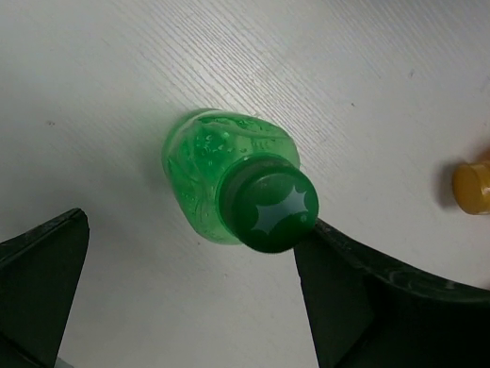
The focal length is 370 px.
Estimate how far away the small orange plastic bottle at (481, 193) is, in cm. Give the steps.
Physical span ≈ 3.9 cm
Edge pixels: (481, 162), (481, 214)
Span in pixels = 214 − 162 = 52 px
Depth = focal length × physical span / span in pixels = 370 × 3.9 / 52 = 27.8 cm
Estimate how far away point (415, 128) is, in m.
0.29
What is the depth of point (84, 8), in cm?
24.0
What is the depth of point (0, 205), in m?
0.26
